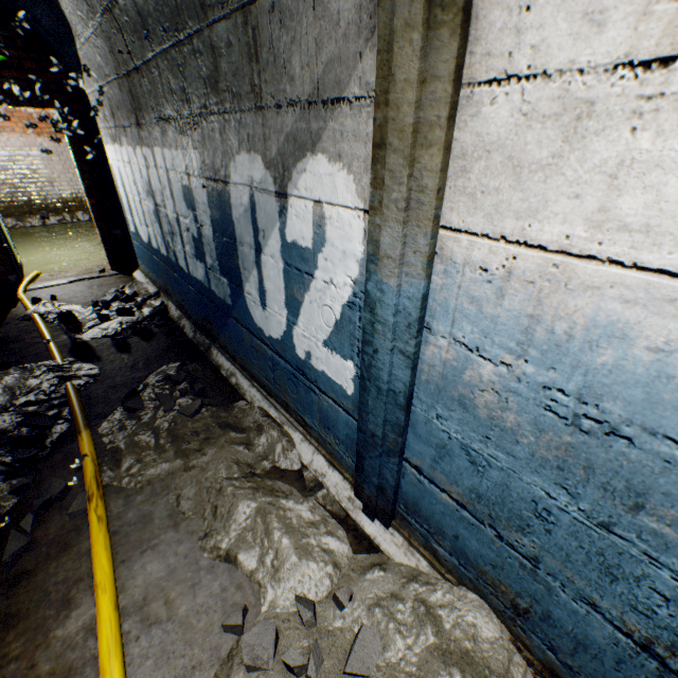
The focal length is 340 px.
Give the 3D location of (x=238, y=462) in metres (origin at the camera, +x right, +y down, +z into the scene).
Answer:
(-0.63, 0.78, 2.13)

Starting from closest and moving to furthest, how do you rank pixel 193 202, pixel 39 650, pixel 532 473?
pixel 532 473 < pixel 39 650 < pixel 193 202

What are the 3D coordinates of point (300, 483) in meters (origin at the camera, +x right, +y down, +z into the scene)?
(-0.24, 0.88, 2.07)

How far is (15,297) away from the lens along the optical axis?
446cm

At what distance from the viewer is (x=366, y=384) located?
146 centimetres

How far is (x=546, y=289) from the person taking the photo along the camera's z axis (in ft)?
2.70

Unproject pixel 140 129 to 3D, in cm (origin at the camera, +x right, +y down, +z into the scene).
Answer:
(-171, -180, 291)

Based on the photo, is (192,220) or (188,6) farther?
(192,220)

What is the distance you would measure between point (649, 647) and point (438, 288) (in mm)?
1123

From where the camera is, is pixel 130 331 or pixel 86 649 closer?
pixel 86 649

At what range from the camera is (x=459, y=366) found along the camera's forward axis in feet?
3.60

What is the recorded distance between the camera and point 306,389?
79.1 inches

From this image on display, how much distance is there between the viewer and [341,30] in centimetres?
103

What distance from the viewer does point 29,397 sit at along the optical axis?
2617mm

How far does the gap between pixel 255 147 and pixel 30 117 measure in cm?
936

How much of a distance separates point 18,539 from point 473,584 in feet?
7.15

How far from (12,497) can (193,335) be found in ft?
6.07

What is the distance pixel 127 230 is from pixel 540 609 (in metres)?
5.80

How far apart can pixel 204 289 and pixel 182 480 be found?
1566 mm

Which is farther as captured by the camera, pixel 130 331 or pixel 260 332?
pixel 130 331

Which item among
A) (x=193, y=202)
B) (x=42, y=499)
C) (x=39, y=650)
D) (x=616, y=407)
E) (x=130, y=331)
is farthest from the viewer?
(x=130, y=331)

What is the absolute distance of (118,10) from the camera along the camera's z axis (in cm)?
220

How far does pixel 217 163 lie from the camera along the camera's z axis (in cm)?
198
